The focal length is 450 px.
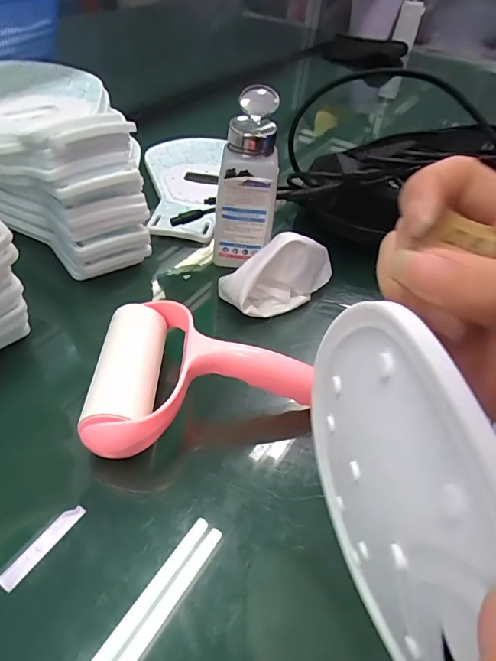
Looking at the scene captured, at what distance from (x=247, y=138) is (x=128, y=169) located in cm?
10.0

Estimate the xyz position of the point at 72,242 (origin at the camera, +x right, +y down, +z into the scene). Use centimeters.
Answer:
(-15.1, -7.5, 38.3)

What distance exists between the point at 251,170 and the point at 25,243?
0.817 feet

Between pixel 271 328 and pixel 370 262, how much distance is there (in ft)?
0.48

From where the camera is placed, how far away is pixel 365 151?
53.8 centimetres

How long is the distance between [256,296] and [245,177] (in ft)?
0.33

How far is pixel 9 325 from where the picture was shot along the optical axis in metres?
0.33

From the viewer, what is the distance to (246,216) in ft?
1.34

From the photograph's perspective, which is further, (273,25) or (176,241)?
(273,25)

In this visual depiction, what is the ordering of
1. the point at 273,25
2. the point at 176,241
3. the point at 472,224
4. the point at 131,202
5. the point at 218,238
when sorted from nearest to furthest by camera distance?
1. the point at 472,224
2. the point at 131,202
3. the point at 218,238
4. the point at 176,241
5. the point at 273,25

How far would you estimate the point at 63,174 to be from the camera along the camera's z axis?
1.122 feet

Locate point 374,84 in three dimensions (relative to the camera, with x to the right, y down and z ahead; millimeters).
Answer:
(303, -590, 1122)

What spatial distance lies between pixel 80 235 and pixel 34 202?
0.08 meters

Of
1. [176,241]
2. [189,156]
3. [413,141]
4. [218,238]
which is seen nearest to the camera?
[218,238]

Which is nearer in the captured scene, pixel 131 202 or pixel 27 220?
pixel 131 202

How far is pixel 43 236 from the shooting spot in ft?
1.44

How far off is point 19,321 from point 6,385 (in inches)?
2.50

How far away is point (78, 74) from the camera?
48.7cm

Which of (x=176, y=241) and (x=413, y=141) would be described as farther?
(x=413, y=141)

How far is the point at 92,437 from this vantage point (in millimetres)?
265

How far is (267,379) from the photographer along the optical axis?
0.30 metres

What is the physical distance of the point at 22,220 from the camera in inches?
17.26

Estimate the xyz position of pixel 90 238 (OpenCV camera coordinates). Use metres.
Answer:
(-0.136, -0.079, 0.386)
